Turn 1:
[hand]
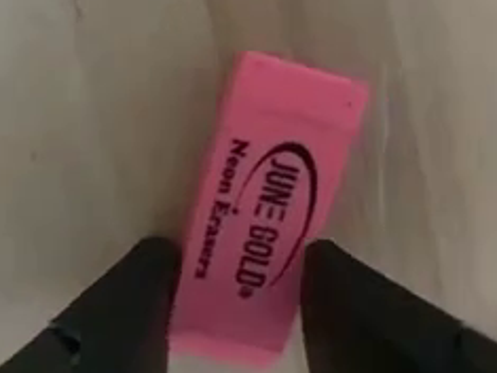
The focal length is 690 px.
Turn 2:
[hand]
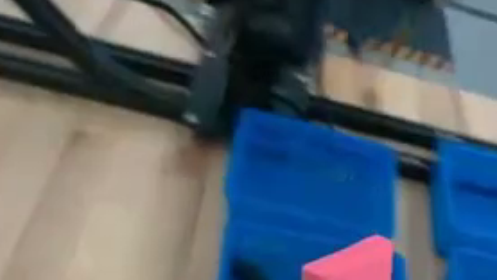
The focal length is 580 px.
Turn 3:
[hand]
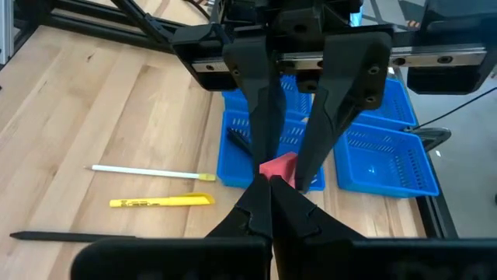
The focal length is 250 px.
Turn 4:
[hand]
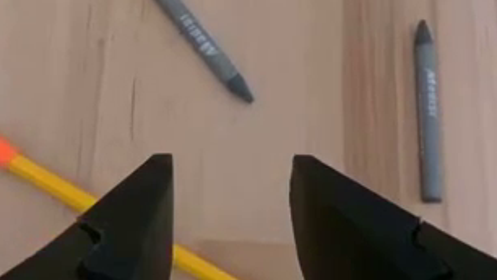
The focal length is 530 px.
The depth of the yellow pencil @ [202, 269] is 0.215m.
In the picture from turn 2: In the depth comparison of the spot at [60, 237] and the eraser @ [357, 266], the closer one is the eraser @ [357, 266].
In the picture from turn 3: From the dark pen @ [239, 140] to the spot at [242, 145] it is 0.008m.
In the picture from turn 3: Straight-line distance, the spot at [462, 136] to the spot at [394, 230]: 2.027m.
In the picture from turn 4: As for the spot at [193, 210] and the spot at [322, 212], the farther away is the spot at [193, 210].
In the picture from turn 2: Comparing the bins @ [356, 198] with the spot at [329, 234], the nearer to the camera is the spot at [329, 234].
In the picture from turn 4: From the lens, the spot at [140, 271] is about 0.068m away.
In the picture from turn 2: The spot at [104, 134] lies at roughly 0.577m from the camera.
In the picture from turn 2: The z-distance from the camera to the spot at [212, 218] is 0.532m.
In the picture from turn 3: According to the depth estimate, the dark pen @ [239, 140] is 0.409m from the camera.
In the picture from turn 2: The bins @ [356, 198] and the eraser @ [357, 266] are 0.470m apart.
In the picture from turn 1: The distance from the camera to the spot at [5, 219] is 0.088m.
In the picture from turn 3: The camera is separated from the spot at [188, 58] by 0.185m.
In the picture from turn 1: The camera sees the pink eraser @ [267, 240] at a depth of 0.090m.
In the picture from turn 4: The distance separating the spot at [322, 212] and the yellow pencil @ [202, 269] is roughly 0.132m.
